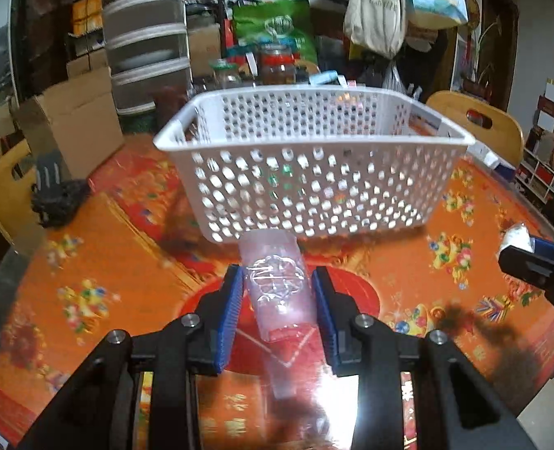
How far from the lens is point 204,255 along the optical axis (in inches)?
10.31

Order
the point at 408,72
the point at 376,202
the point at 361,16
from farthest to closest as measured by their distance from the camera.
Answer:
the point at 408,72, the point at 361,16, the point at 376,202

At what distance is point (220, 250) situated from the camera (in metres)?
0.27

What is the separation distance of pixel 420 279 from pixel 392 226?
0.07 metres

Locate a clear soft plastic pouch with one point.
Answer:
(277, 288)

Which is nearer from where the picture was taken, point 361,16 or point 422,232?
point 422,232

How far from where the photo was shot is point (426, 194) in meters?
0.23

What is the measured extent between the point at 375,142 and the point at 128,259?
27.9 centimetres

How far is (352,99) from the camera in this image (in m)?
0.34

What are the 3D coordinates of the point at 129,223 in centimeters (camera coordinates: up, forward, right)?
(-0.1, 30.1, -19.9)

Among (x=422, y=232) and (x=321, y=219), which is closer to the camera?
(x=321, y=219)

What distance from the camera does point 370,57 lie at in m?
0.90

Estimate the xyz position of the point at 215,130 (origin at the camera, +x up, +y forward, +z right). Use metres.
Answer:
(0.139, 0.348, -0.091)

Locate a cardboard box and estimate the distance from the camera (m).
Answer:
[74,127], 0.337 m

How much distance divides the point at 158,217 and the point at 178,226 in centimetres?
4.0

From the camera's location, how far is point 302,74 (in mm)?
668

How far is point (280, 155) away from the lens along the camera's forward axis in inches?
7.20

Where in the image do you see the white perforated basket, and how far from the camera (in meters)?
(311, 177), 0.199 meters

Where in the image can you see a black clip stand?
(54, 193)

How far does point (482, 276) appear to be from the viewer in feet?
0.70

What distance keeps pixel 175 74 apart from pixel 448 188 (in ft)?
2.21
